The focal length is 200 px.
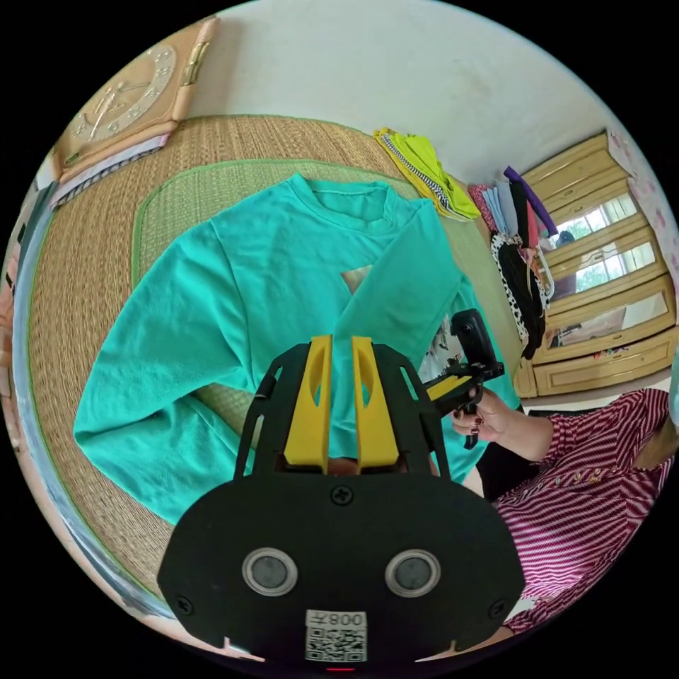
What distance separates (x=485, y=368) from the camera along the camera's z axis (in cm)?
21.0

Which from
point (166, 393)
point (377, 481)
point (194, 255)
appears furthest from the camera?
point (194, 255)

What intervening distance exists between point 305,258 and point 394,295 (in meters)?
0.15

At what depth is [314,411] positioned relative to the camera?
78mm

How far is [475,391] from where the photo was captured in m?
0.19

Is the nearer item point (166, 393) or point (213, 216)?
point (166, 393)

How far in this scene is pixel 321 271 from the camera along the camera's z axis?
25.6 centimetres

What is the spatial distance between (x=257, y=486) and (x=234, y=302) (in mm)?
189

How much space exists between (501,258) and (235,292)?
1.03m

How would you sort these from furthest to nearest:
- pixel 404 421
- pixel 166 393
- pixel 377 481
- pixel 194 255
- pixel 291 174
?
pixel 291 174 > pixel 194 255 > pixel 166 393 > pixel 404 421 > pixel 377 481

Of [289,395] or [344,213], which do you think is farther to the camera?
[344,213]

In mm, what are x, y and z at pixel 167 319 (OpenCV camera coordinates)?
(-184, -29, 161)

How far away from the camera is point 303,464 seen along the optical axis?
2.40 inches

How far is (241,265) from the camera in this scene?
0.20m

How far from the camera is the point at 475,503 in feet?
0.13

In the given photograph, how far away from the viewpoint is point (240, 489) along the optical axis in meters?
0.05

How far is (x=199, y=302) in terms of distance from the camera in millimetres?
176

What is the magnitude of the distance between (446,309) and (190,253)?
1.404ft

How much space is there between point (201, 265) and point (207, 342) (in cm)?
9.4

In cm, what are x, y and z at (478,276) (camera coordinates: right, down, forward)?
(43.7, -22.6, 53.0)

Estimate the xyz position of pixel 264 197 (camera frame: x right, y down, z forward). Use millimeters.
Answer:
(-118, -223, 236)

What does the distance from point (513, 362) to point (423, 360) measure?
544 mm

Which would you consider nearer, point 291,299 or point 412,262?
point 291,299
